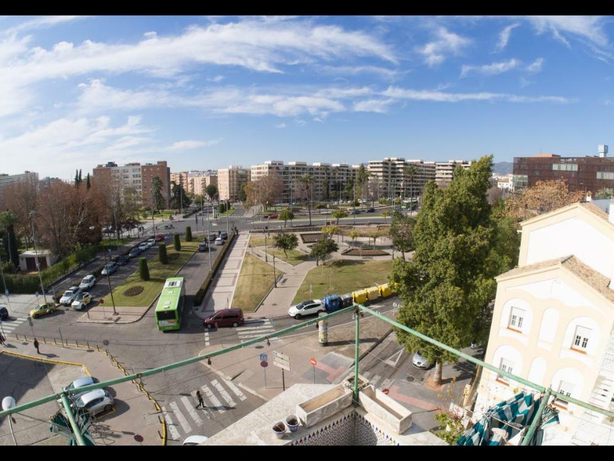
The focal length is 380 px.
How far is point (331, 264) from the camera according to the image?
1504 inches

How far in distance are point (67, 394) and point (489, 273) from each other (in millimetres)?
14819

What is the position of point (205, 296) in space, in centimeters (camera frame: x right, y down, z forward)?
(-801, 531, 3085)

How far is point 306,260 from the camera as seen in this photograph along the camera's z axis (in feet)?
134

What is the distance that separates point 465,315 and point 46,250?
43185mm

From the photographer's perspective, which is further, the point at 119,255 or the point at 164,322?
the point at 119,255

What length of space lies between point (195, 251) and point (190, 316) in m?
21.0

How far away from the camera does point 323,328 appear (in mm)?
21532

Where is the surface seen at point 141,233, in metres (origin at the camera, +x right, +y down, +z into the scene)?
(-26.74, 0.48, 63.47)

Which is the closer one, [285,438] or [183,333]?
[285,438]

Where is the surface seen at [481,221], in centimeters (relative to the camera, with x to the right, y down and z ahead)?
(746, -38, 1549)

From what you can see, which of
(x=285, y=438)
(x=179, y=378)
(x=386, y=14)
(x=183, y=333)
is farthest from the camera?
(x=183, y=333)

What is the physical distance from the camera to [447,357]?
16.2m

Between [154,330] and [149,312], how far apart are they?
365cm

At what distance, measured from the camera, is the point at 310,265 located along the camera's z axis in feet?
127

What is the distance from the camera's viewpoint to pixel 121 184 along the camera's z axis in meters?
67.2

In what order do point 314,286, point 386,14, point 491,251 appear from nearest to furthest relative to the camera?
point 386,14
point 491,251
point 314,286

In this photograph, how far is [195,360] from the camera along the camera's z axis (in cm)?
580

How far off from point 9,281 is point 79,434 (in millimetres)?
35010

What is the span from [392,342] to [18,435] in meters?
17.6

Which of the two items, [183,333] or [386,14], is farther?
[183,333]

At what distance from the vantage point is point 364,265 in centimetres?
3817

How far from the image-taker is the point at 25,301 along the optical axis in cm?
3138
